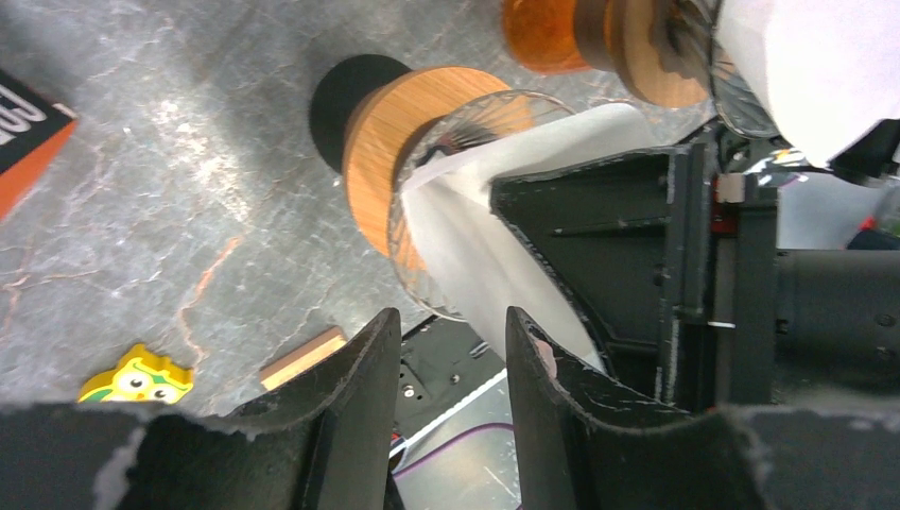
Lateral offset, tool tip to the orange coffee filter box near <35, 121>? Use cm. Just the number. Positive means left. 20.9
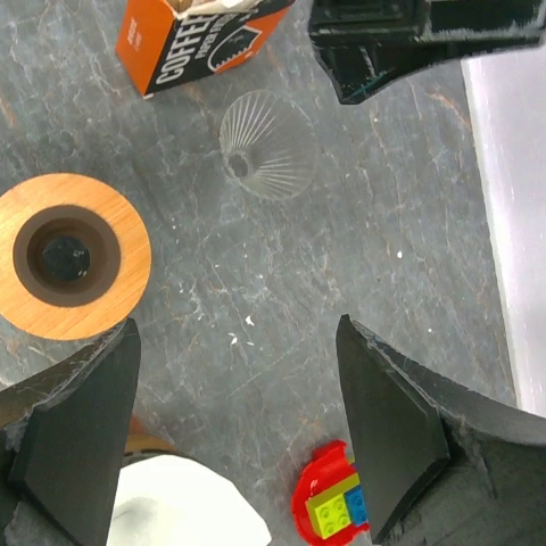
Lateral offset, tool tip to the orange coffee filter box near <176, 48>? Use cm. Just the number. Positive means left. 5.2
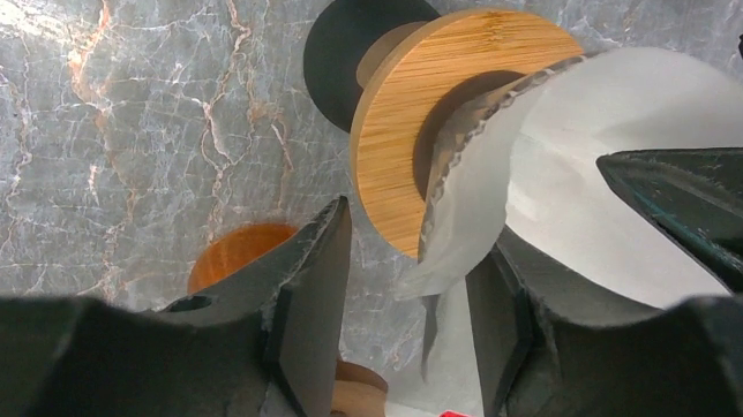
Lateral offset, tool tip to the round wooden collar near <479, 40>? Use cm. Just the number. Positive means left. -2.4
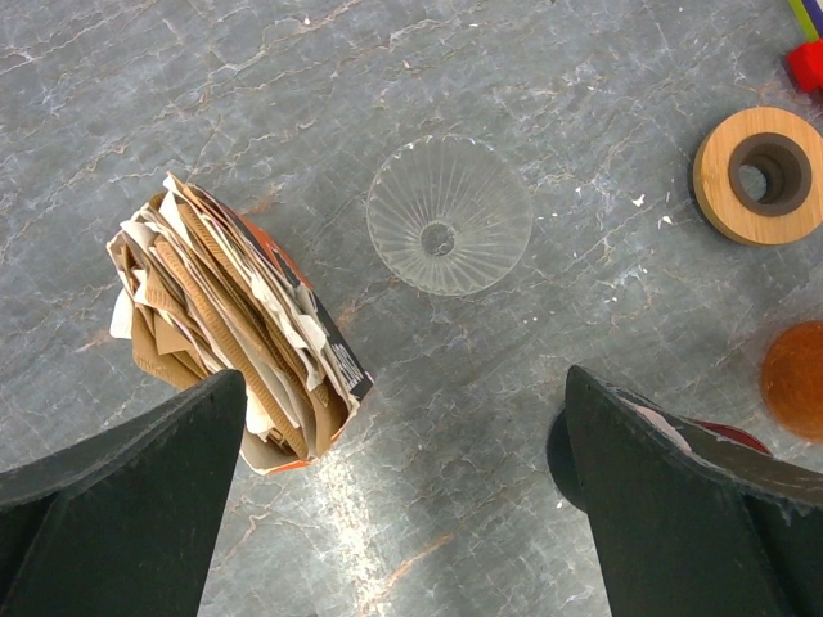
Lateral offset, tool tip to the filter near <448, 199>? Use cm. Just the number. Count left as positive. -2.9
